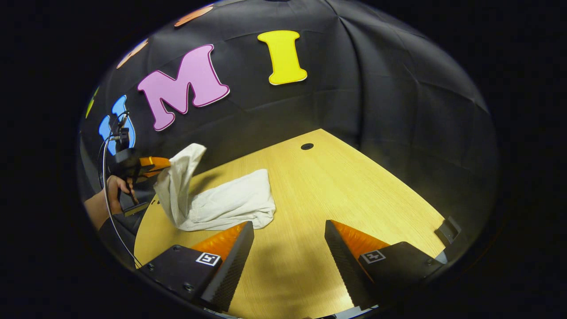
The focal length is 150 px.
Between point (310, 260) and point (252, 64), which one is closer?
point (310, 260)

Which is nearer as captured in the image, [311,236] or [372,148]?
[311,236]

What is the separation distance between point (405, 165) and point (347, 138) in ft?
1.23

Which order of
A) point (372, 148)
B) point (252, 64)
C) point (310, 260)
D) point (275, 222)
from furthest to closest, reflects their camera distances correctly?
point (372, 148) → point (252, 64) → point (275, 222) → point (310, 260)

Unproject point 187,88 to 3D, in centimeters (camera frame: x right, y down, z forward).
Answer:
(-36.9, -32.2, 37.0)

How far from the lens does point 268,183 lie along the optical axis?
0.44 m

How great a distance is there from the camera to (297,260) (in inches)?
8.37

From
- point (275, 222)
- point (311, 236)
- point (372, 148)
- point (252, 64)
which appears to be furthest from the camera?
point (372, 148)

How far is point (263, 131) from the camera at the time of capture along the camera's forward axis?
2.062 ft

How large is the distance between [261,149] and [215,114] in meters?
0.30

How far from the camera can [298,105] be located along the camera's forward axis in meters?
0.59

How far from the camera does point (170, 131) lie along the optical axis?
1.460 ft

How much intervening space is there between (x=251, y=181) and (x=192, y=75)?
518mm

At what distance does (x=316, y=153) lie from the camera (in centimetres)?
52.6

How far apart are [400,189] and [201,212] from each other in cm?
58.5

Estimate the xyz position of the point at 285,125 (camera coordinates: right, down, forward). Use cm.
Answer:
(0.3, -20.0, 64.5)

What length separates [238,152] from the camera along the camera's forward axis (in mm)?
654

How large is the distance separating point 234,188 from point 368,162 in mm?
451

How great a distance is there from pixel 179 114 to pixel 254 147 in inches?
15.57

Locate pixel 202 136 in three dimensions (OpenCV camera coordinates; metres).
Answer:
(-0.353, -0.130, 0.533)

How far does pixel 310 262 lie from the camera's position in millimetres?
201

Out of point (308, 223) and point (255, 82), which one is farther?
point (255, 82)

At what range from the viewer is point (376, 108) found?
52.5cm
